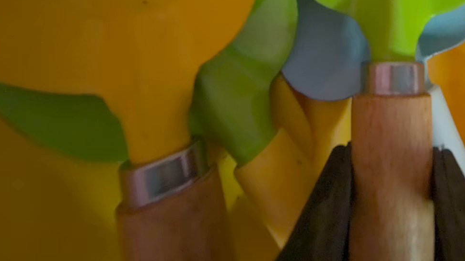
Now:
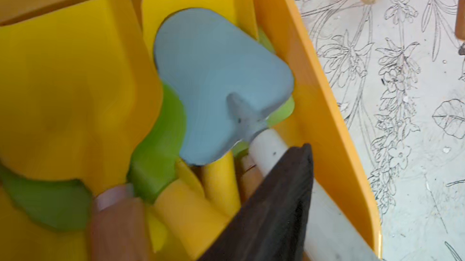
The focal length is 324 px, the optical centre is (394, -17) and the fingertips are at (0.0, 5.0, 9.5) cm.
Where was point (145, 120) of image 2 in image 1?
[226, 22]
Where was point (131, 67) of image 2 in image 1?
out of view
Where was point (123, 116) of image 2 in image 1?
out of view
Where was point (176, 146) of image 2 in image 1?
[275, 48]
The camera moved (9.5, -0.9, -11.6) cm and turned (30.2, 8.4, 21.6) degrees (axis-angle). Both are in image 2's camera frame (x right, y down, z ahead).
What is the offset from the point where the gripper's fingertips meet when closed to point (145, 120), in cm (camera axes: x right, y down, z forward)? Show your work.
In image 1: (226, 22)
Lens distortion: small
With the camera's turn undone = (226, 22) rotated by (-30.2, -8.4, -21.6) degrees = (169, 352)
Parallax in y = 352 - 120 = 232 px
Pixels from centre = 352 - (-17) = 369 px
Depth = (focal length * move down - pixels from centre * move ahead) / parallax = (324 * (-0.9) - 369 * (-11.6)) / 232 = (-291.6 - (-4280.4)) / 232 = 3988.8 / 232 = 17.2 cm
Right of the camera: about -13.2 cm
Down from the camera: about 6.9 cm
From the fingertips = (right, down, depth) - fingertips = (-13.2, 6.9, 17.2) - (0.0, 5.0, 9.5) = (-13.2, 1.9, 7.7) cm
Between the fingers? no
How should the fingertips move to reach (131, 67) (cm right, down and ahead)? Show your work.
In image 1: out of view, so can't triangulate
Estimated depth: about 18.8 cm
Right of the camera: about -15.3 cm
Down from the camera: about 4.6 cm
From the fingertips = (right, down, depth) - fingertips = (-15.3, 4.6, 18.8) - (0.0, 5.0, 9.5) = (-15.3, -0.4, 9.3) cm
Between the fingers? no
